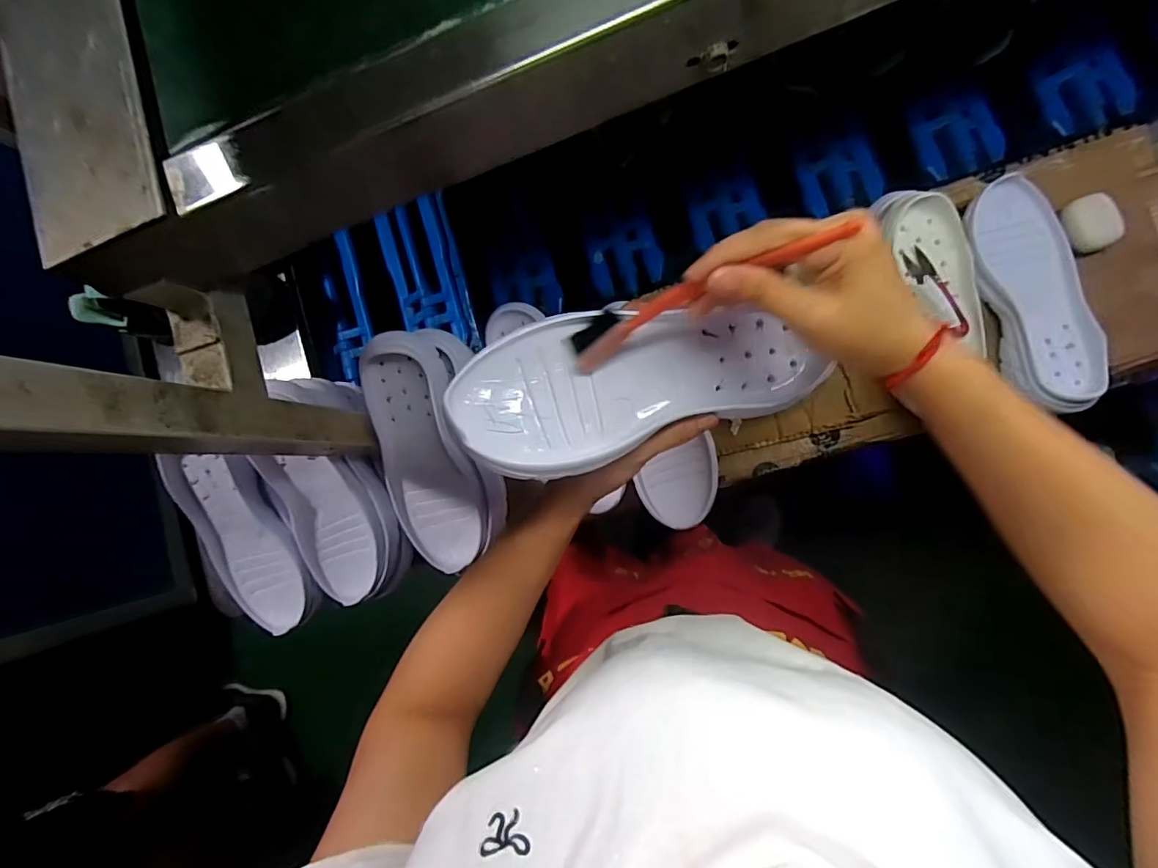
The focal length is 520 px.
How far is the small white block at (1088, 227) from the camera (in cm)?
53.9
